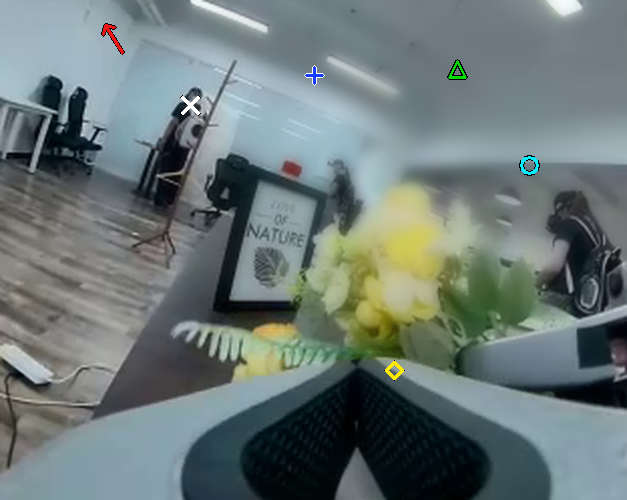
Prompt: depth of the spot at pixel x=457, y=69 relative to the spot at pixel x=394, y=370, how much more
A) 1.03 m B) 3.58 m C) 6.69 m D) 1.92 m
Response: B)

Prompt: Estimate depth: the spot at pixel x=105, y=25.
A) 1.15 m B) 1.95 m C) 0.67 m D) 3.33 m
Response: D)

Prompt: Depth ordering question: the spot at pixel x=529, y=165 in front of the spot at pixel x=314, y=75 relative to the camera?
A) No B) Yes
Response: B)

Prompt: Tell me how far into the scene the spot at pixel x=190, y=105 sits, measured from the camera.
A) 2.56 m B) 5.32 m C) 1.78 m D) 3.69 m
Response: D)

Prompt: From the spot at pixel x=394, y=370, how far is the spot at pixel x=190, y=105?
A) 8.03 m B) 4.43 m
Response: B)

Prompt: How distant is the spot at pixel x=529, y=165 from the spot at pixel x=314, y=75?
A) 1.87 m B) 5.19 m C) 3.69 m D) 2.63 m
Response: C)

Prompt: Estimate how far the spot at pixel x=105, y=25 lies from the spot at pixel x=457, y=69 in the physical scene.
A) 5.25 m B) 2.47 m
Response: A)

